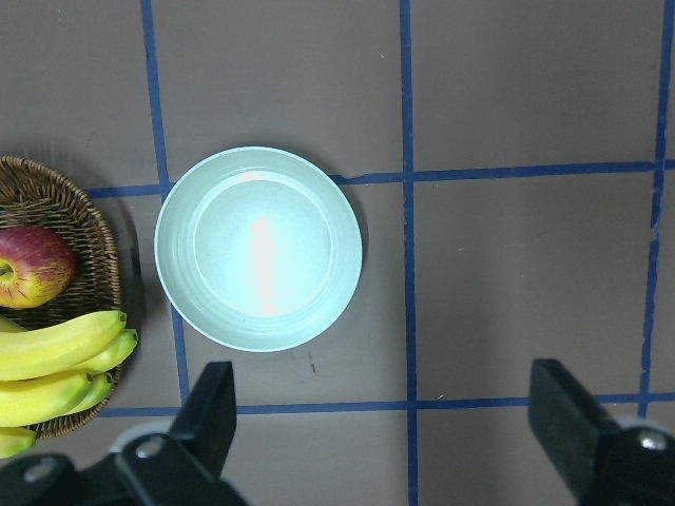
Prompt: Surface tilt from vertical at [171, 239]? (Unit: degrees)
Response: 60

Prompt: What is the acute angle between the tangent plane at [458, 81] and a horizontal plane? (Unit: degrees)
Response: 0

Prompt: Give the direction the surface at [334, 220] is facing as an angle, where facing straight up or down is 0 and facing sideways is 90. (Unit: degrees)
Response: 23

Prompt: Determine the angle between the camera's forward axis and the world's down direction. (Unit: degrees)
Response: 10

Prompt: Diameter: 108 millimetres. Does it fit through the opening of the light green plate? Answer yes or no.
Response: Yes

